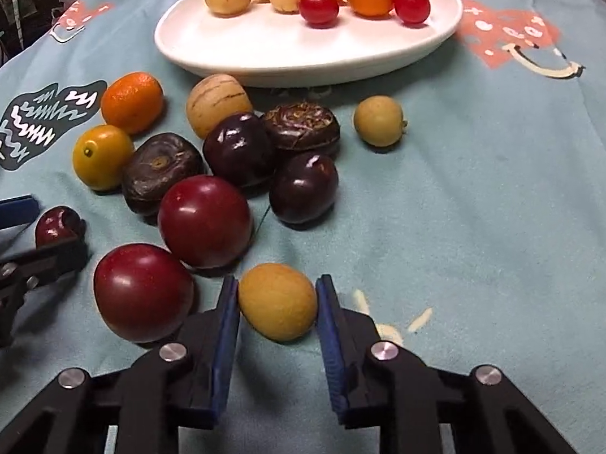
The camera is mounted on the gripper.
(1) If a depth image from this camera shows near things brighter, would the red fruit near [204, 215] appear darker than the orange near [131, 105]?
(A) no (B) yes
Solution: (A)
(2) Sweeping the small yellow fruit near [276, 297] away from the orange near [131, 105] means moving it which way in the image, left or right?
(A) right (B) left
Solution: (A)
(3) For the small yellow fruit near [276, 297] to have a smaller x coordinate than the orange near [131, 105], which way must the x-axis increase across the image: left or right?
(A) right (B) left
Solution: (B)
